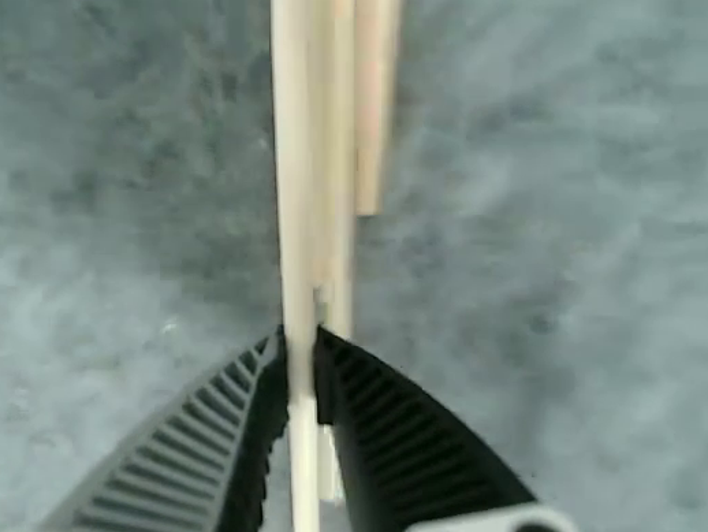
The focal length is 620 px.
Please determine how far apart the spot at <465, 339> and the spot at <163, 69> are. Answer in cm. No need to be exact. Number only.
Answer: 8
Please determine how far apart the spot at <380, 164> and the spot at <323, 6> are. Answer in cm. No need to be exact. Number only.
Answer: 3
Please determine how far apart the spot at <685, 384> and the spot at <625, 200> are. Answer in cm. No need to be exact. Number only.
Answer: 5
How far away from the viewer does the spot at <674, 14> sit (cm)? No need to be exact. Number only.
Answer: 11
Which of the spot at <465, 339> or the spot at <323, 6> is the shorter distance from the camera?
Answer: spot at <323, 6>
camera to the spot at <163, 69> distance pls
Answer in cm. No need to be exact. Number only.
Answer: 11
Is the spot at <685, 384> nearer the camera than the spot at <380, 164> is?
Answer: No
